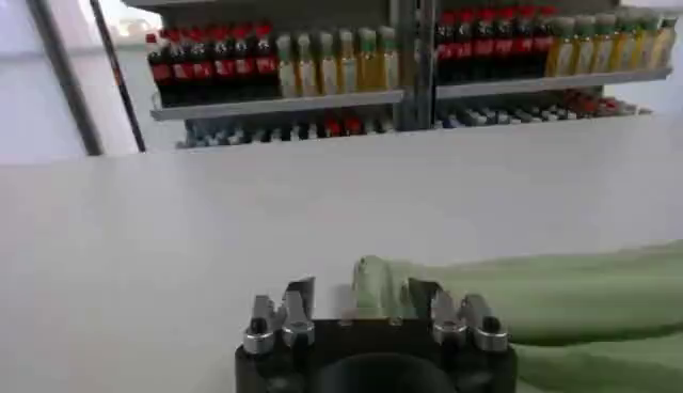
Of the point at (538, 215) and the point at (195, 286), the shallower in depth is the point at (195, 286).
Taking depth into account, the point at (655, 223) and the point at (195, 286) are 40.7 centimetres apart.
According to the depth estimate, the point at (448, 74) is 127.2 centimetres from the camera.
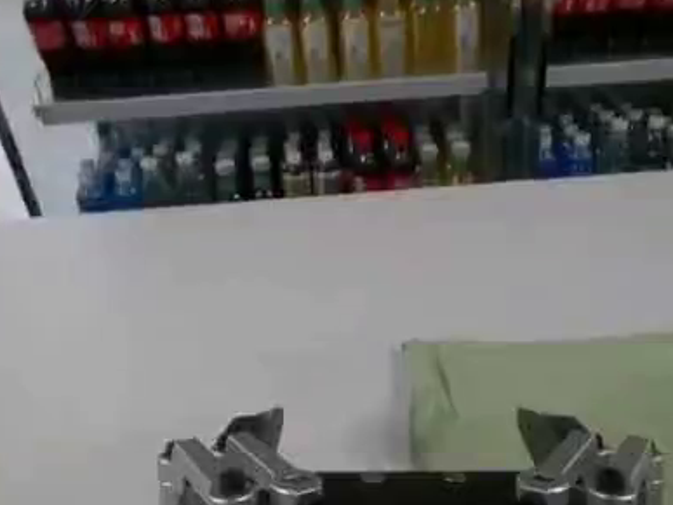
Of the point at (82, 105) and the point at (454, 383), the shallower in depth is the point at (454, 383).
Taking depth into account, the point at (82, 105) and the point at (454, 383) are 107.4 centimetres apart.
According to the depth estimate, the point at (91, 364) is 33.3 centimetres from the camera.
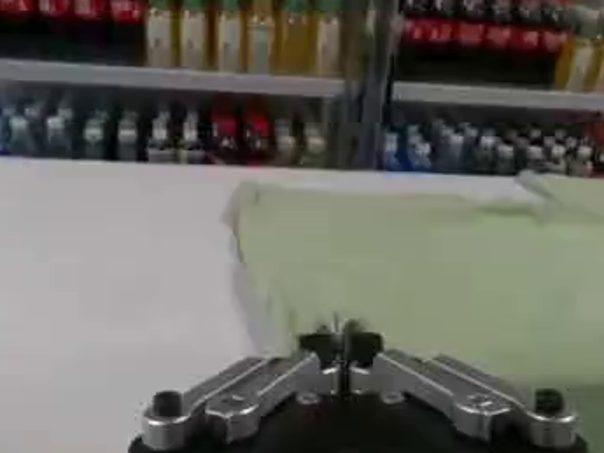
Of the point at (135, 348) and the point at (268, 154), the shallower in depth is the point at (135, 348).
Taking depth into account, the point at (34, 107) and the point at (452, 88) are 96.1 centimetres apart.
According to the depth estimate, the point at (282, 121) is 144.4 centimetres from the camera.
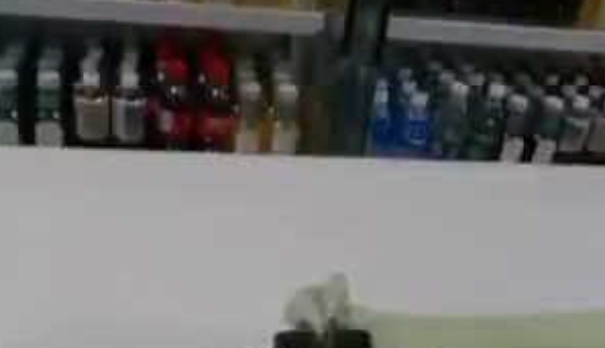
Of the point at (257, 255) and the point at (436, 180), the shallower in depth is the point at (257, 255).
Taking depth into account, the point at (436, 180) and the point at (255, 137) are 78.3 centimetres apart.
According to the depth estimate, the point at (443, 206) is 49.3 centimetres from the camera.
